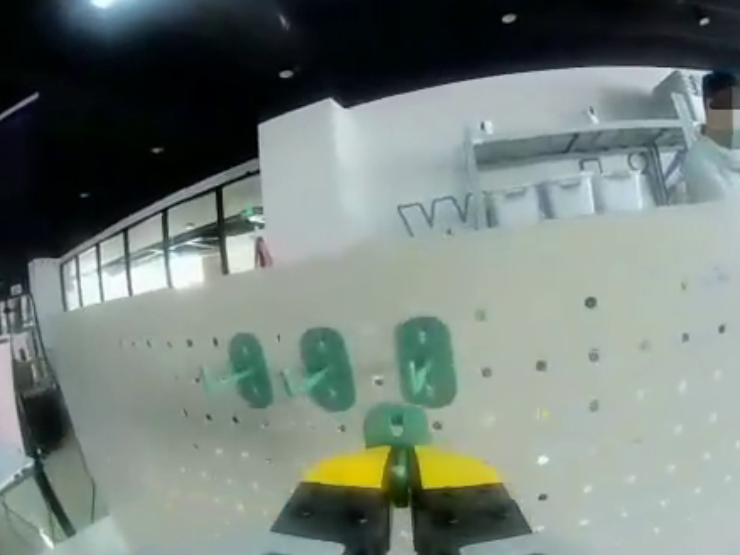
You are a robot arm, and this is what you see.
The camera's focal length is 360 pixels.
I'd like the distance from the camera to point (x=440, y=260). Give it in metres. 0.156 metres
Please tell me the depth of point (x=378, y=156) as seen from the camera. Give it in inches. 108.4 inches
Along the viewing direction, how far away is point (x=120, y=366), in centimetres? 24.4 centimetres
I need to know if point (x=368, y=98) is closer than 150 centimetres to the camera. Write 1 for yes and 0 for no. 0
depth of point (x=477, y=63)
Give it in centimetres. 230.0 centimetres
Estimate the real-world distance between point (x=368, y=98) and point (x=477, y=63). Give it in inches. 38.2 inches
